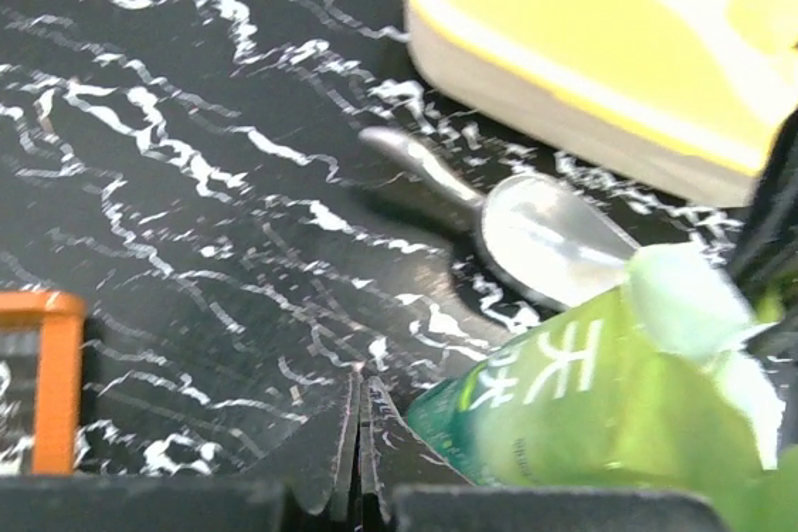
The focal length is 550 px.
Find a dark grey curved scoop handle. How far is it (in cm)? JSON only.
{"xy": [401, 148], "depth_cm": 36.4}
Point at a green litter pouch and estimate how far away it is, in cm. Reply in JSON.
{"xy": [635, 389], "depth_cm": 15.0}
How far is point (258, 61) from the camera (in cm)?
42.2
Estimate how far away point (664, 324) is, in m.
0.151
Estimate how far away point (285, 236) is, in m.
0.383
